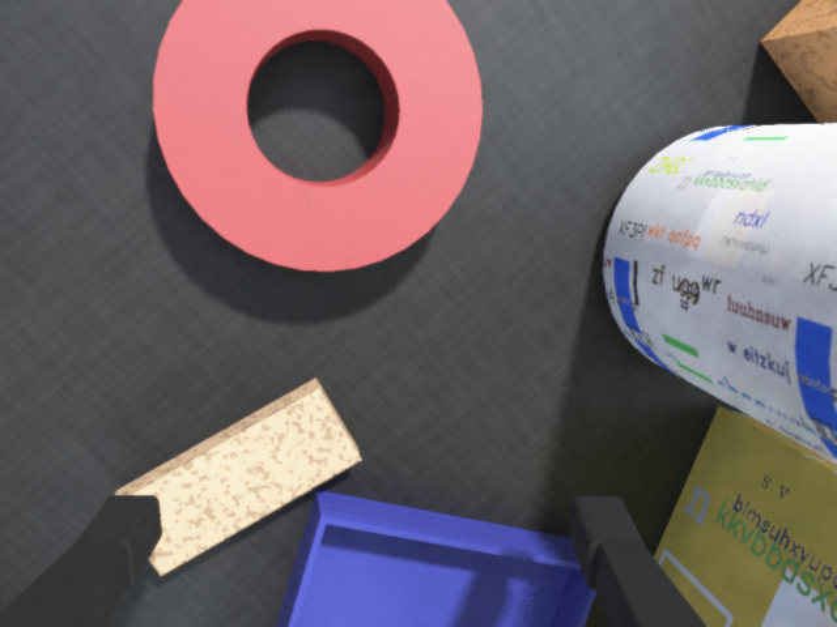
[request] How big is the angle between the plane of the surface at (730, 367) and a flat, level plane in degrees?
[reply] About 90 deg
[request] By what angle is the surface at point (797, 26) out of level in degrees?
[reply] About 90 deg
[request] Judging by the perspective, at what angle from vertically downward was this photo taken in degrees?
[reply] About 17 deg
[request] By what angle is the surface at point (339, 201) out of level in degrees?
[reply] About 0 deg
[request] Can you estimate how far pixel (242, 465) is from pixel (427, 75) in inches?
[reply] About 3.9 in
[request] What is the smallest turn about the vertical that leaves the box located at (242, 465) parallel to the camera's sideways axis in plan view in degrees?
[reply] About 28 deg
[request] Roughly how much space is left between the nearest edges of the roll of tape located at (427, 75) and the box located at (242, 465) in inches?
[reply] About 1.2 in
